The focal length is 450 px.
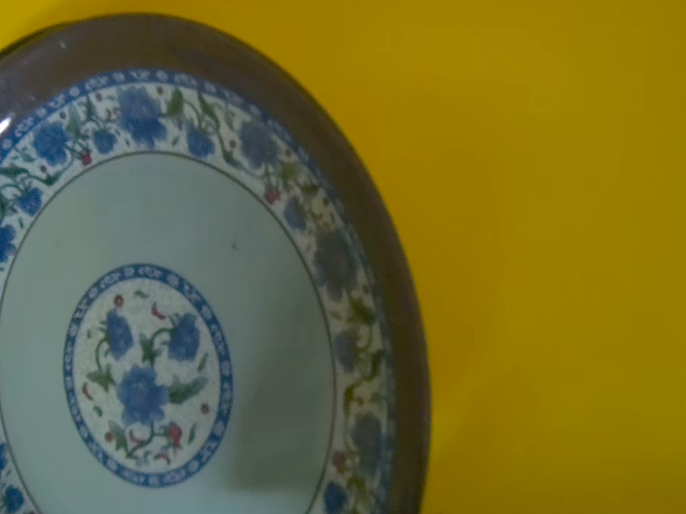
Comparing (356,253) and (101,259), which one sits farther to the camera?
(101,259)

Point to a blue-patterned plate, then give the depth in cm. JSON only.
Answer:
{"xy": [145, 349], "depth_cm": 11.3}

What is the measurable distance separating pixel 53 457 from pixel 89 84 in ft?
0.313

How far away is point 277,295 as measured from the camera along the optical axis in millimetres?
101

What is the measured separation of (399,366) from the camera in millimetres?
83

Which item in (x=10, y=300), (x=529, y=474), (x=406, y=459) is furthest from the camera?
(x=10, y=300)

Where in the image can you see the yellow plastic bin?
(652, 246)

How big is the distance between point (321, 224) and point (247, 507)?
66 millimetres

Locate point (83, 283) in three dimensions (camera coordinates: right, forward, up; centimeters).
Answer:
(-7.1, 11.9, -0.7)

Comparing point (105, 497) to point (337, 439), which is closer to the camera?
point (337, 439)

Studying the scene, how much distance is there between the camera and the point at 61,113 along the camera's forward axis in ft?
0.367

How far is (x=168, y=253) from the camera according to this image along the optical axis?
0.363ft

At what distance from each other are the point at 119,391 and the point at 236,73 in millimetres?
81

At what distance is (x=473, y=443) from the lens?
10.6 cm

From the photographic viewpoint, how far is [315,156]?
0.089 m

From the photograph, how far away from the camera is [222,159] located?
0.336 ft

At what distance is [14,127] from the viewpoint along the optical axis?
115mm

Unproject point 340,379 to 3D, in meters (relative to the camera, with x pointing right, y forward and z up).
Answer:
(-0.001, 0.094, -0.024)

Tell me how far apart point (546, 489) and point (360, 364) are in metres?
0.053
